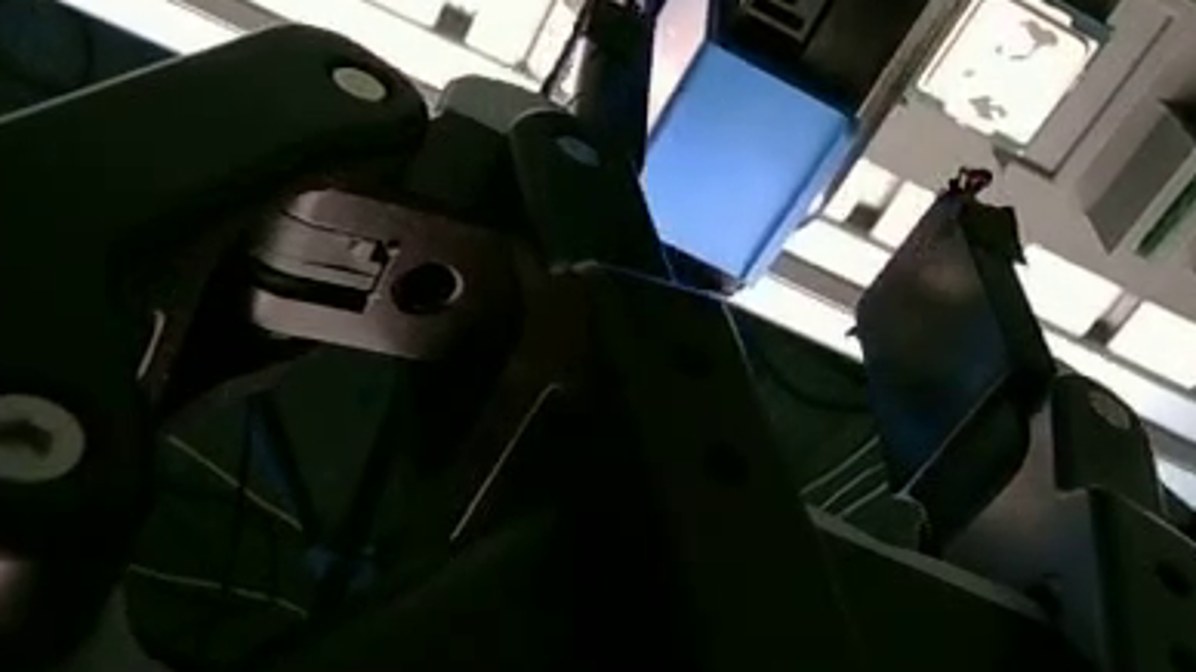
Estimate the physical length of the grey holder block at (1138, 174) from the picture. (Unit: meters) 0.034 meters.
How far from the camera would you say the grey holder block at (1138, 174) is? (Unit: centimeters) 30.1 centimeters.
